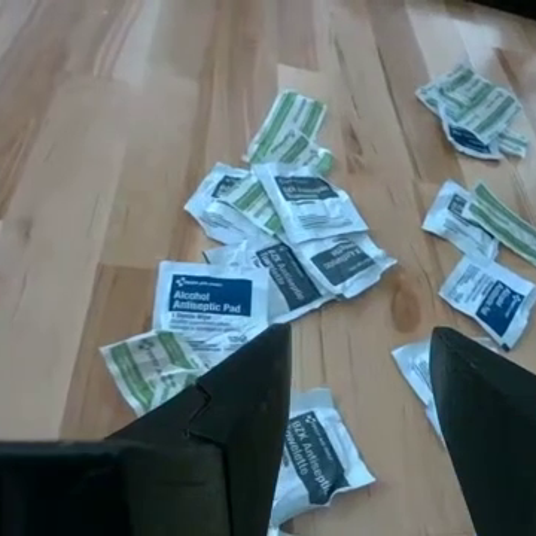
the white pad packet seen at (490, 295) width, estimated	0.050 m
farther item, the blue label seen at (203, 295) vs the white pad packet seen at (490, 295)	the white pad packet
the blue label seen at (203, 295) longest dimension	0.037 m
